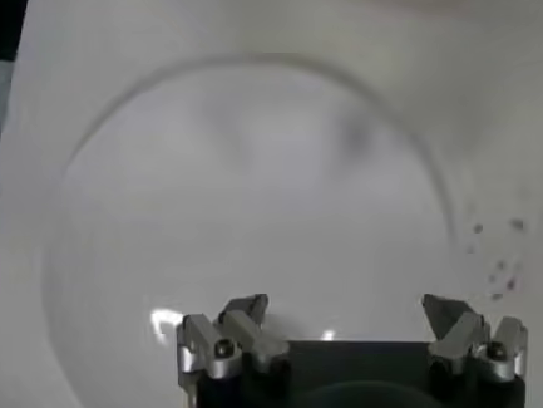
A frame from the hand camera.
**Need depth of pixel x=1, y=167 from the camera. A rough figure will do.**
Close to 35 centimeters.

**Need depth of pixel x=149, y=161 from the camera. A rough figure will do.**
Close to 34 centimeters.

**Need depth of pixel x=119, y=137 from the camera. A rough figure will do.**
Close to 33 centimeters.

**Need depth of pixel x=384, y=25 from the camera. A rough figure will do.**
Close to 37 centimeters.

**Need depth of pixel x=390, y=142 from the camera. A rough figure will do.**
Close to 34 centimeters.

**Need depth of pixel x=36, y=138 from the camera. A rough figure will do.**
Close to 35 centimeters.

